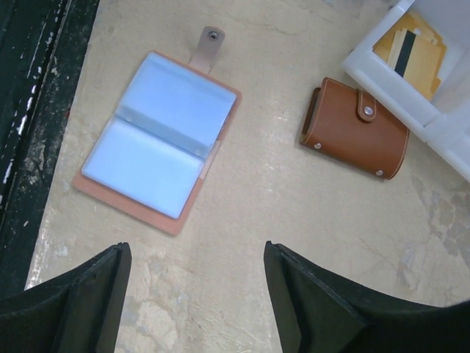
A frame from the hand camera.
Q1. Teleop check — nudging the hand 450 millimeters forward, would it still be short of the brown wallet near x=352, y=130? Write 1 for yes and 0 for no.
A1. 0

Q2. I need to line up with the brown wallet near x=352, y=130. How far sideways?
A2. Estimate: 6.3 inches to the right.

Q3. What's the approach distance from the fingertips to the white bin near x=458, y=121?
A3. Approx. 7.0 inches.

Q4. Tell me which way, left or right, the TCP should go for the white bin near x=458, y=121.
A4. Should be right.

